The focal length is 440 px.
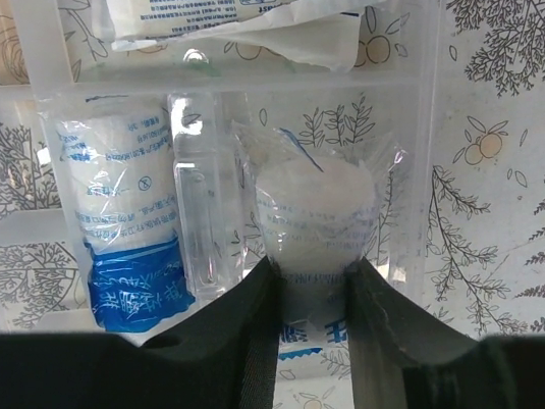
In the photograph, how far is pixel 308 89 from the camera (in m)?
0.159

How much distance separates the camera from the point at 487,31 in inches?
6.03

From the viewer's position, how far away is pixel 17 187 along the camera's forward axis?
17.0 centimetres

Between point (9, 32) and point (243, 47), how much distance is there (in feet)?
0.246

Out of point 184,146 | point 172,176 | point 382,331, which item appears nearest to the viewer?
point 382,331

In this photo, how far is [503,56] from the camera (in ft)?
0.513

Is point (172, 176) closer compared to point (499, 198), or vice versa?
point (172, 176)

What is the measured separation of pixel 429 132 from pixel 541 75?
0.048 m

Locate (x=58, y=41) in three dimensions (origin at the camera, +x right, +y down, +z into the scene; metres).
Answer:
(-0.069, -0.053, 0.150)

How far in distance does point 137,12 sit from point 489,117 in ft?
0.429

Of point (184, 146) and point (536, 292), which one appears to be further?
point (536, 292)

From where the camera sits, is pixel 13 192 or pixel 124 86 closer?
pixel 124 86

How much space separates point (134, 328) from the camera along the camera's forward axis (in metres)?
0.154

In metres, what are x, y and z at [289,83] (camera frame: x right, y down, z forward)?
(0.007, -0.043, 0.158)

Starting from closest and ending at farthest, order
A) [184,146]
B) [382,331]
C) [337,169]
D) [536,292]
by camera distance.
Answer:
[382,331] → [337,169] → [184,146] → [536,292]

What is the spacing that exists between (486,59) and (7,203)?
186 millimetres

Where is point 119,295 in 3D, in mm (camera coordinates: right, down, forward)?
(-50, 30, 150)

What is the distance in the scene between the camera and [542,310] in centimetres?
20.2

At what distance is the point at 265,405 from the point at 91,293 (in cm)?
8.1

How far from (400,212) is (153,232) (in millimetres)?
97

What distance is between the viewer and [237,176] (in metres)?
0.171

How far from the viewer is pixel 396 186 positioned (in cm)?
17.5

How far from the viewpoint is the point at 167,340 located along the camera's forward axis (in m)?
0.077
